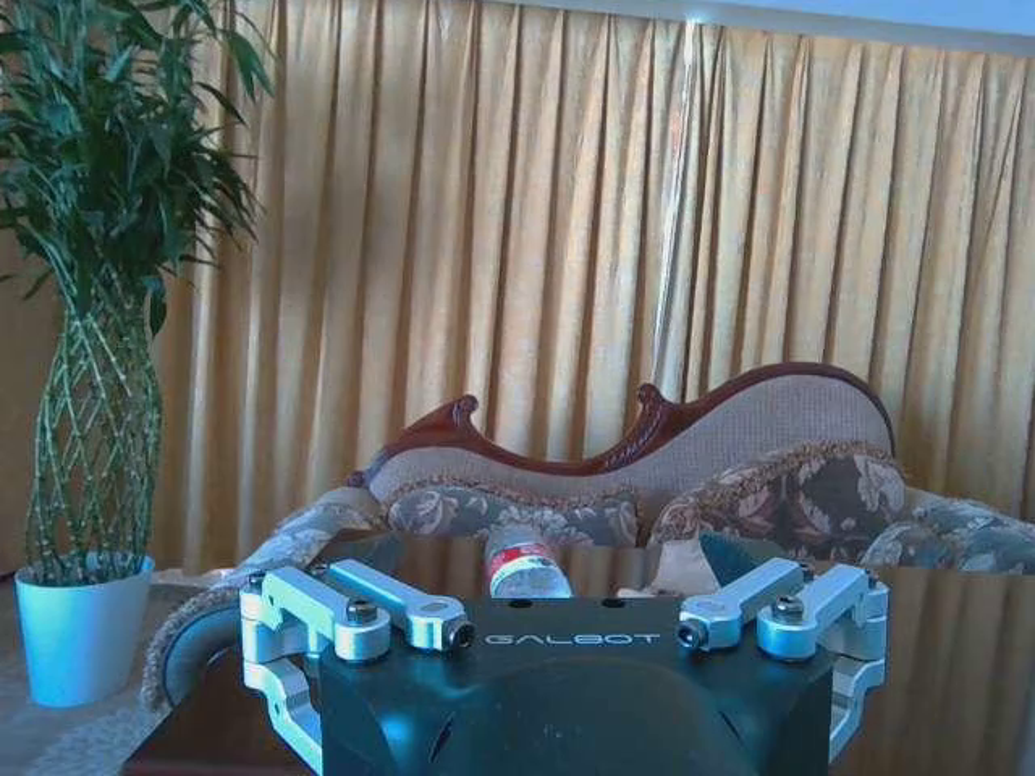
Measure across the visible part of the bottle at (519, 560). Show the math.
Real size ≈ 6.3 cm
Edge pixels: (485, 560), (553, 560)
Apparent size = 553 − 485 = 68 px
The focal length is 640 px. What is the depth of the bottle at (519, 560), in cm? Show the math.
Distance = focal length × real size ÷ apparent size = 640 × 6.3 ÷ 68 = 59.3 cm
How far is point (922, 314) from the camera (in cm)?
258.7
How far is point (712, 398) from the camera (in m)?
2.00
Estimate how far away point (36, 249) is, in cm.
171.7
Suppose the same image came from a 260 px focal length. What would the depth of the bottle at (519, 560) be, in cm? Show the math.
Distance = focal length × real size ÷ apparent size = 260 × 6.3 ÷ 68 = 24.1 cm
